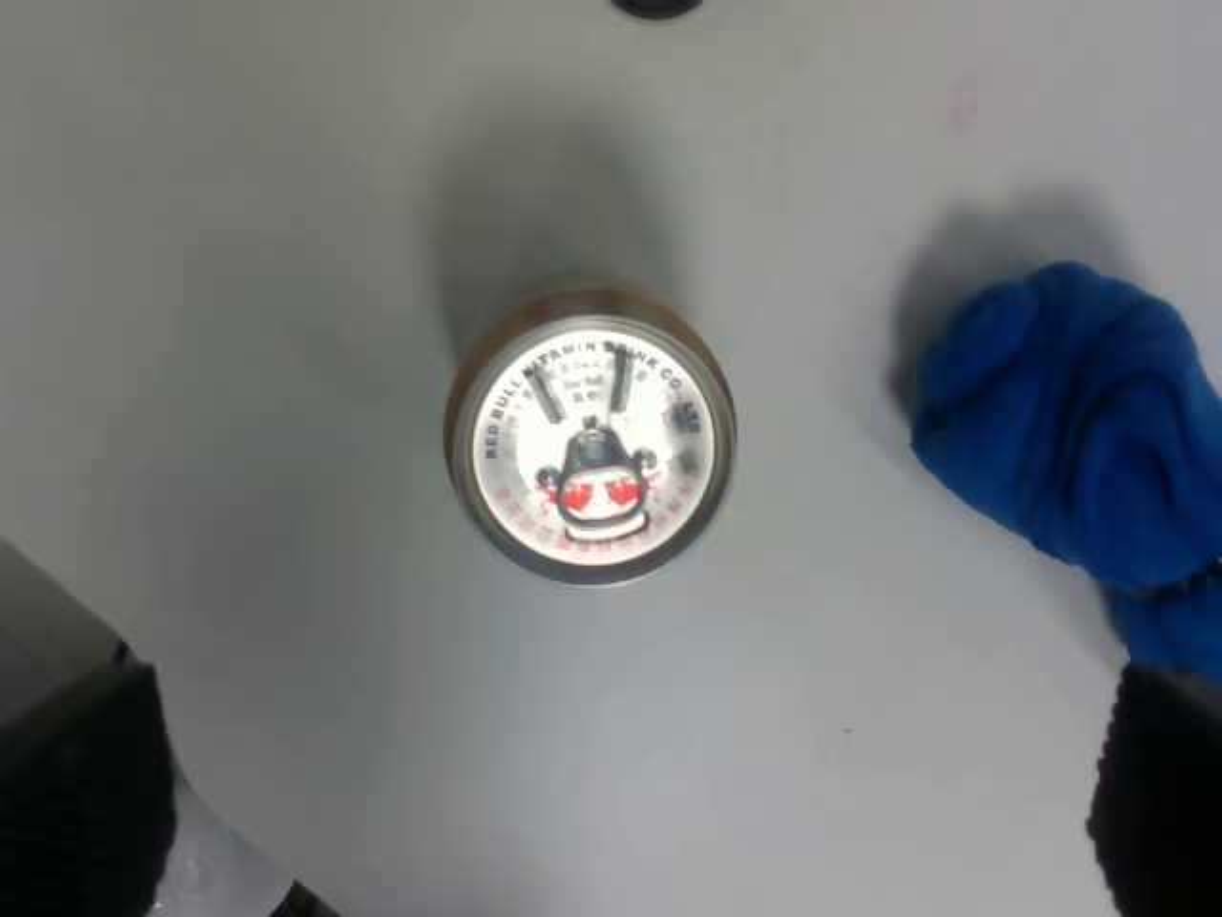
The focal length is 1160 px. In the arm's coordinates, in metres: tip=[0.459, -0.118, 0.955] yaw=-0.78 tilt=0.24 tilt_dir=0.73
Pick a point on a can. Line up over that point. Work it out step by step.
Can: at (592, 434)
Where the gripper would land: (597, 507)
Gap right in the image ≈ -0.001 m
Gap up in the image ≈ 0.016 m
Image right, in the arm's axes = (cos(yaw), sin(yaw)) = (cos(-0.78), sin(-0.78)) = (0.711, -0.703)
Image up, in the arm's axes = (-sin(yaw), cos(yaw)) = (0.703, 0.711)
Move = gap right × image right + gap up × image up = -0.001 × (0.711, -0.703) + 0.016 × (0.703, 0.711) = (0.011, 0.012) m
Target = tip + move = (0.459, -0.118) + (0.011, 0.012) = (0.470, -0.106) m
Length of the move = √(0.011² + 0.012²) = 0.016 m
Lined up already (within 0.02 m)? 0.016 < 0.02, so yes
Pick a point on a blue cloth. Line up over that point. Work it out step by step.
Blue cloth: at (1072, 415)
Where the gripper would land: (597, 507)
Gap right in the image ≈ 0.116 m
Gap up in the image ≈ 0.015 m
Image right, in the arm's axes = (cos(yaw), sin(yaw)) = (cos(-0.78), sin(-0.78)) = (0.711, -0.703)
Image up, in the arm's axes = (-sin(yaw), cos(yaw)) = (0.703, 0.711)
Move = gap right × image right + gap up × image up = 0.116 × (0.711, -0.703) + 0.015 × (0.703, 0.711) = (0.093, -0.071) m
Target = tip + move = (0.459, -0.118) + (0.093, -0.071) = (0.552, -0.189) m
Length of the move = √(0.093² + (-0.071)²) = 0.117 m
Lined up already (within 0.02 m)? 0.117 ≥ 0.02, so no
